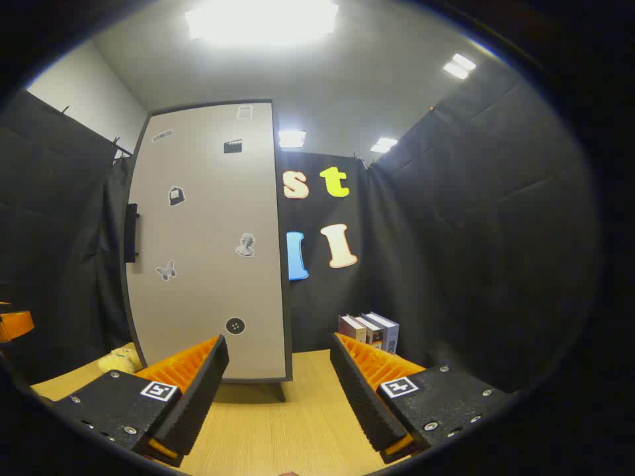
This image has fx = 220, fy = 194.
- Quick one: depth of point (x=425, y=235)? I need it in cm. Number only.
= 90.8
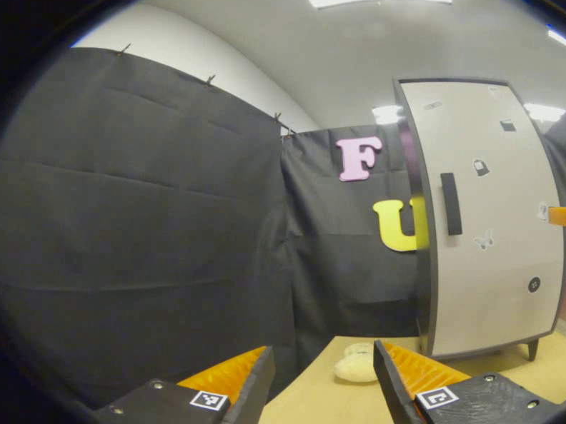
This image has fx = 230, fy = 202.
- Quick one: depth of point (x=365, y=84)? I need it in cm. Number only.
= 219.9
